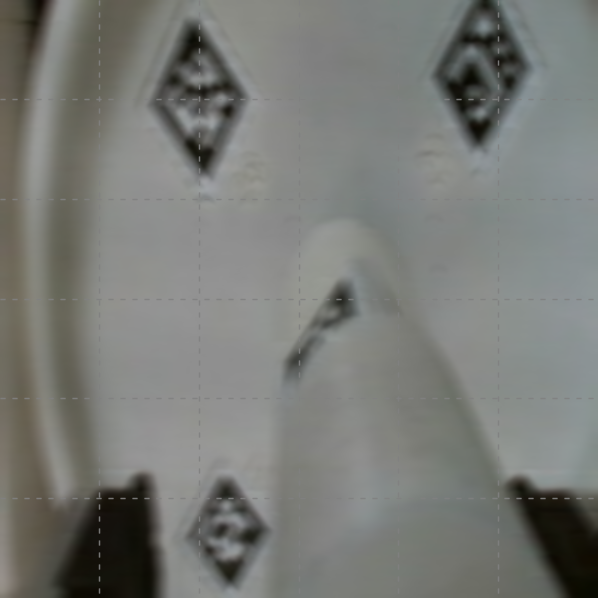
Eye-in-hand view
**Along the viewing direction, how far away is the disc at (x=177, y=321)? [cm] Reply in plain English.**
The depth of the disc at (x=177, y=321) is 14.4 centimeters.

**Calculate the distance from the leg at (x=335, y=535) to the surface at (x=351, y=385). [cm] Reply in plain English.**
Measured point to point, the leg at (x=335, y=535) and the surface at (x=351, y=385) are 2.1 centimeters apart.

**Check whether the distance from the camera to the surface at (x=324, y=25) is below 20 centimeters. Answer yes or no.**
Yes

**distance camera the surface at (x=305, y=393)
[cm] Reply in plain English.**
The distance from the camera to the surface at (x=305, y=393) is 8.0 centimeters.

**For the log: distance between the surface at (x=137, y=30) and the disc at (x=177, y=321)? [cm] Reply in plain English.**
Straight-line distance, the surface at (x=137, y=30) to the disc at (x=177, y=321): 5.3 centimeters.

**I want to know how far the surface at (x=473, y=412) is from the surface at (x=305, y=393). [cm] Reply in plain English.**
Straight-line distance, the surface at (x=473, y=412) to the surface at (x=305, y=393): 9.4 centimeters.

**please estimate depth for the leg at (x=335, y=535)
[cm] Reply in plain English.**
The distance from the camera to the leg at (x=335, y=535) is 5.3 centimeters.

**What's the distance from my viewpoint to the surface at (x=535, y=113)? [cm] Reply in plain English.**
From the lens, the surface at (x=535, y=113) is about 13.4 centimeters away.

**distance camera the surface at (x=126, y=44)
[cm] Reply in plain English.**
The camera is separated from the surface at (x=126, y=44) by 12.8 centimeters.

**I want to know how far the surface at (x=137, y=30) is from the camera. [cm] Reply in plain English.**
The estimated depth of the surface at (x=137, y=30) from the camera is 12.8 centimeters.

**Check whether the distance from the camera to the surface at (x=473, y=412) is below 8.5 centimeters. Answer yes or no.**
No

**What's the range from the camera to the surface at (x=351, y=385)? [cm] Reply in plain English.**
From where the picture was taken, the surface at (x=351, y=385) is about 7.2 centimeters away.

